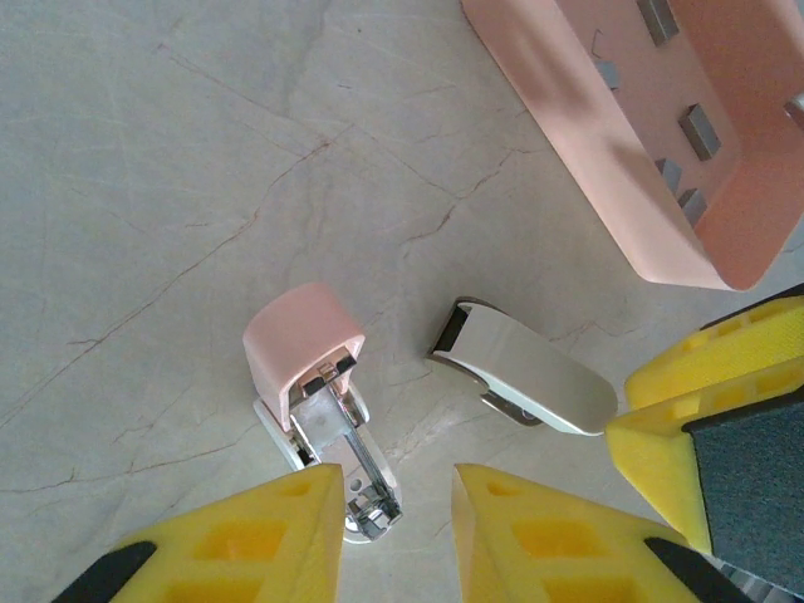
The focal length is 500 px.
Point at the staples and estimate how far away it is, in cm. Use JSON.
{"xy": [699, 130], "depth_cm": 25.1}
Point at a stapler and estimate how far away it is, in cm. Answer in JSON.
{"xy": [308, 366], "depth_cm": 9.6}
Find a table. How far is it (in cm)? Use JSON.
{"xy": [162, 163], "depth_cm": 15.1}
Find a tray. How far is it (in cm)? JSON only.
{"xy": [558, 140], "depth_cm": 21.0}
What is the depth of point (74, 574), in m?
0.139
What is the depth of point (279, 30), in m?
0.167
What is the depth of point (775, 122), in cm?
25.8
